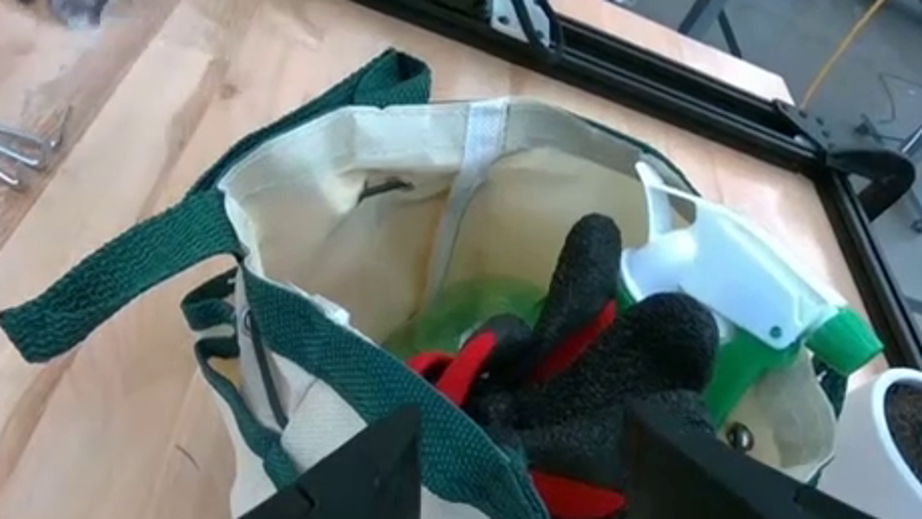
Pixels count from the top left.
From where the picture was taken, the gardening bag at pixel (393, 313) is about 0.24m away.
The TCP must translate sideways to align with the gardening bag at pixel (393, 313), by 0.03m to the left.
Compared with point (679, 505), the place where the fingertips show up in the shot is higher.
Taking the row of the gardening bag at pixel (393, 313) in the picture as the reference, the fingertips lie below it.
